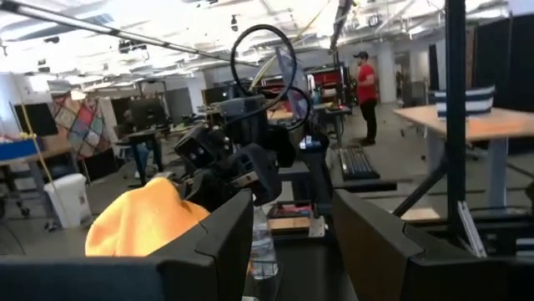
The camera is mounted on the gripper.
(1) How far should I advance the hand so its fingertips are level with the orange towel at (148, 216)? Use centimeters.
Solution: 8.8 cm.
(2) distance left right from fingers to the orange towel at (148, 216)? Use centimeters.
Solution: Left 10.7 cm.
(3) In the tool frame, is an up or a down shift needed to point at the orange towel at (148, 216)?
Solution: Down.
